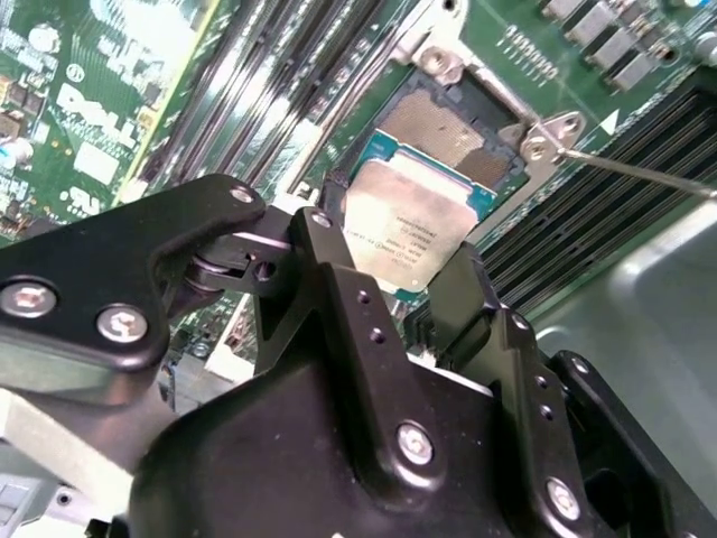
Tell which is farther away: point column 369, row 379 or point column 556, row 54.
point column 556, row 54
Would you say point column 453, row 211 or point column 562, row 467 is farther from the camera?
point column 453, row 211
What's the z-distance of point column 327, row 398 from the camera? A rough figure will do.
7 centimetres
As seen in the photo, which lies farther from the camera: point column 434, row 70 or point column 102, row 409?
point column 434, row 70
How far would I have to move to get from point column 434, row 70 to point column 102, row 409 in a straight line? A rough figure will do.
12 centimetres
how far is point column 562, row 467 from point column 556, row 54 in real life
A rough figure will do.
12 centimetres
